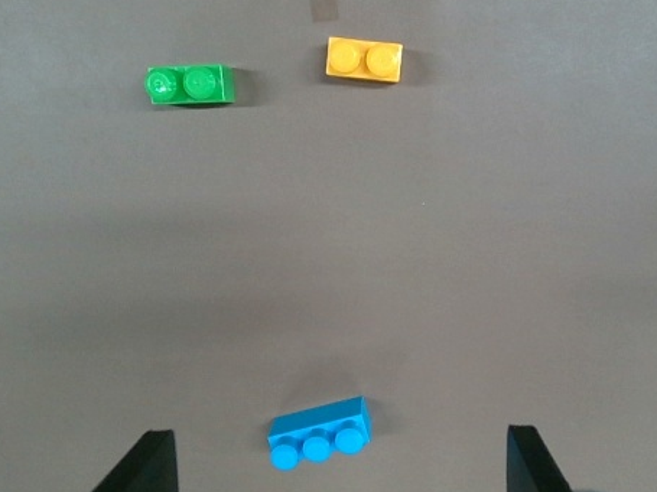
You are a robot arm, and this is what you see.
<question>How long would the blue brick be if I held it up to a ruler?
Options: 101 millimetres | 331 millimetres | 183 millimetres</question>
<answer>101 millimetres</answer>
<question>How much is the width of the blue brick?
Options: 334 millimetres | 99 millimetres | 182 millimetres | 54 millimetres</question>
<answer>54 millimetres</answer>
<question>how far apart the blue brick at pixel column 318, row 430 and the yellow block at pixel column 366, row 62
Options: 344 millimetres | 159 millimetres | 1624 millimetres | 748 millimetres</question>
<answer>344 millimetres</answer>
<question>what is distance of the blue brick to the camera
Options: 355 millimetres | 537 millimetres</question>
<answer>537 millimetres</answer>
